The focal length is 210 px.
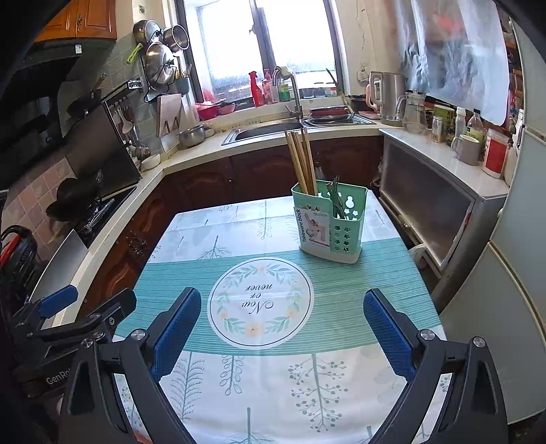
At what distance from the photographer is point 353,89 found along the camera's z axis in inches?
45.11

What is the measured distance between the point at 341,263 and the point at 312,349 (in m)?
0.169

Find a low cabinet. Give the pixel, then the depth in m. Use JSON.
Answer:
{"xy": [440, 205], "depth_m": 0.598}

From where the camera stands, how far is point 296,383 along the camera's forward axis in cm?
22.4

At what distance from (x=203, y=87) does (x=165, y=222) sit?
1.072 m

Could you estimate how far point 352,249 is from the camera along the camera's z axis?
0.352 meters

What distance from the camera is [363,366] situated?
0.741 feet

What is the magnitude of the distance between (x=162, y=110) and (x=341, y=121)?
3.060 ft

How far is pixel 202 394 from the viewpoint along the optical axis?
0.218m

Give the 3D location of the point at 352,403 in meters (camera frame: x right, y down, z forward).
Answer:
(0.086, 0.203, 0.190)

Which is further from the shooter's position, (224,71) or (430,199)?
(224,71)

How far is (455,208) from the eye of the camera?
515 millimetres

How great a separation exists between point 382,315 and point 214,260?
15.54 inches

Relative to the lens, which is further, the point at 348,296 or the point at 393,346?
the point at 348,296

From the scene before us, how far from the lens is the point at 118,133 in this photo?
2.052 ft

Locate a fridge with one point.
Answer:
(505, 307)

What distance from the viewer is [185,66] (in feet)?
3.198

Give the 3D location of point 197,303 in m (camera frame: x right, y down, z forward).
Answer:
(-0.046, 0.037, 0.107)

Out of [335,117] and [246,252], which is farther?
[335,117]
